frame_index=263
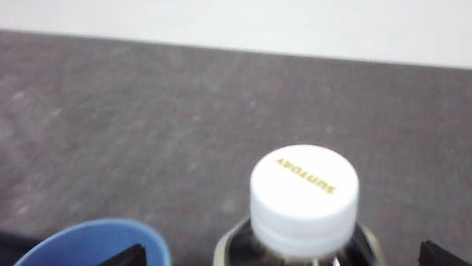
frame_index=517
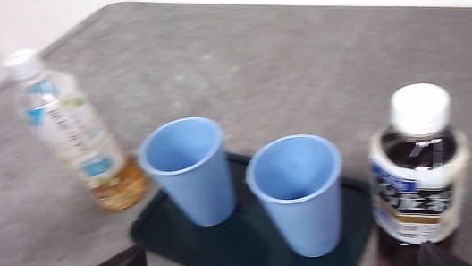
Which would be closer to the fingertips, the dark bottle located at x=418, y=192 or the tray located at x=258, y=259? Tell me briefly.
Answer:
The dark bottle is the nearer one.
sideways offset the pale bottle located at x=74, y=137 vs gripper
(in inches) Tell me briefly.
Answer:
Approximately 9 inches to the left.
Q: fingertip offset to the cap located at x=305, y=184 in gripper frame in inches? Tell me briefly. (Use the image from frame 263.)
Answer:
It's 0 inches to the right, 1 inch up and 0 inches back.
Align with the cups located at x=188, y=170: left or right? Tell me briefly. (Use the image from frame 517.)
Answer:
Should be left.
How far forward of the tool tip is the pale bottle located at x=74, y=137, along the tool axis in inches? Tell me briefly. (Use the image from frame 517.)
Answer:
12 inches from the fingertips.
